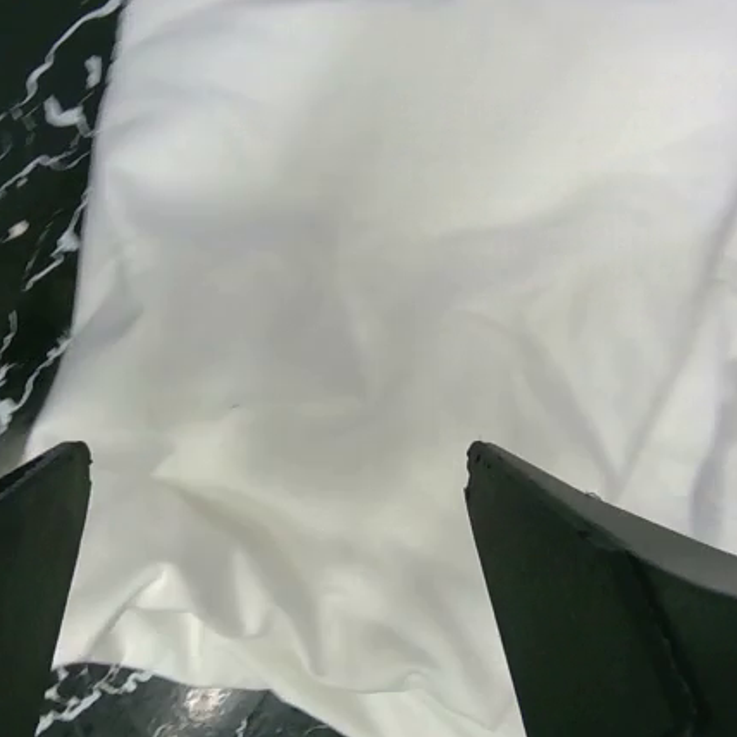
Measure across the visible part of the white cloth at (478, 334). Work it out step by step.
Real size ≈ 24.3 cm
Edges: (84, 250), (722, 386)
Size in pixels = √((722 - 84)² + (386 - 250)²) = 652 px
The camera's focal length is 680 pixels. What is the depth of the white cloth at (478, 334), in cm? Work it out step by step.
Depth = focal length × real size / size in pixels = 680 × 24.3 / 652 = 25.3 cm
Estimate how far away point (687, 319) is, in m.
0.24
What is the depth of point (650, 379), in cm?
24.5
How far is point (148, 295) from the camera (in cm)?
25.7
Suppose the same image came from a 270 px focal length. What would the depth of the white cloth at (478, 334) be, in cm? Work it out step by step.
Depth = focal length × real size / size in pixels = 270 × 24.3 / 652 = 10.1 cm
